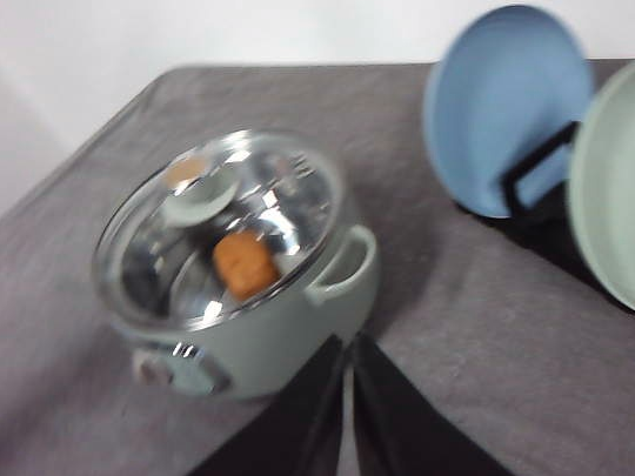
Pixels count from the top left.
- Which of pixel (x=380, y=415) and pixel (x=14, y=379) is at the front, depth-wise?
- pixel (x=380, y=415)
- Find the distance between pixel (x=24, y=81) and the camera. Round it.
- ~145cm
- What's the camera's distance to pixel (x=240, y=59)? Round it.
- ~101cm
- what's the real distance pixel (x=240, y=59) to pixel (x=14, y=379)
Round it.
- ~66cm
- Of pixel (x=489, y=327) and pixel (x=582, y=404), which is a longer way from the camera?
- pixel (x=489, y=327)
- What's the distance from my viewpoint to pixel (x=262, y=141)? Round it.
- ~53cm
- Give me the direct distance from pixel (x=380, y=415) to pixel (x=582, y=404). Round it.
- ~39cm
